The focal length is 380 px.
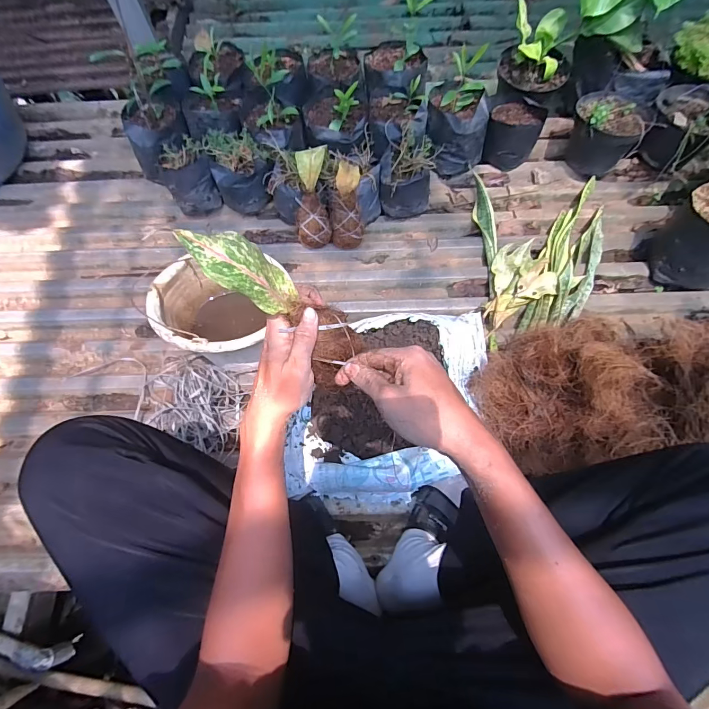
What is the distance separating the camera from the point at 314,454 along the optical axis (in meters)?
0.678

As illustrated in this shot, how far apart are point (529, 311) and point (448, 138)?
458 mm

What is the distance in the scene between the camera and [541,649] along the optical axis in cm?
32.3

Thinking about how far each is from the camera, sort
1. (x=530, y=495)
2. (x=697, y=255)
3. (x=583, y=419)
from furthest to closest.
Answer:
1. (x=697, y=255)
2. (x=583, y=419)
3. (x=530, y=495)

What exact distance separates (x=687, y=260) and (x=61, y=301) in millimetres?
1360

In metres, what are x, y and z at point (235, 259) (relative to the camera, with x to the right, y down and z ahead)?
(-0.099, -0.079, 0.320)

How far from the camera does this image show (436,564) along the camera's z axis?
53.2 cm

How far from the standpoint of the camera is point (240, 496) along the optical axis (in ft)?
1.250

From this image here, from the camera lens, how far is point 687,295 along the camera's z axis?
857 millimetres

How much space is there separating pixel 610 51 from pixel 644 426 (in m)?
0.981

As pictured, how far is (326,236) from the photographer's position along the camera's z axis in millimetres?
890

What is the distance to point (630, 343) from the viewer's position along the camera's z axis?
76.6cm

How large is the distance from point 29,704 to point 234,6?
6.084 ft

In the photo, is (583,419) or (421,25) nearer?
(583,419)

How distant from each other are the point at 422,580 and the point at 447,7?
1.667 metres

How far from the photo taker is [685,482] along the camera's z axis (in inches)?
14.21

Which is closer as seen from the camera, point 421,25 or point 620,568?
point 620,568

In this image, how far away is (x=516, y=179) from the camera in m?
1.001

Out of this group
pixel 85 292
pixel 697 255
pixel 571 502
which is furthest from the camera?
pixel 85 292

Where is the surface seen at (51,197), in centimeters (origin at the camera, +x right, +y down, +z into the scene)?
(-80.9, -41.9, 102.6)

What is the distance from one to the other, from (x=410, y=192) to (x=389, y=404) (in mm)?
706

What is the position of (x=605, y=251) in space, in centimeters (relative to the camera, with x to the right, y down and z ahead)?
(58.3, -23.9, 89.1)
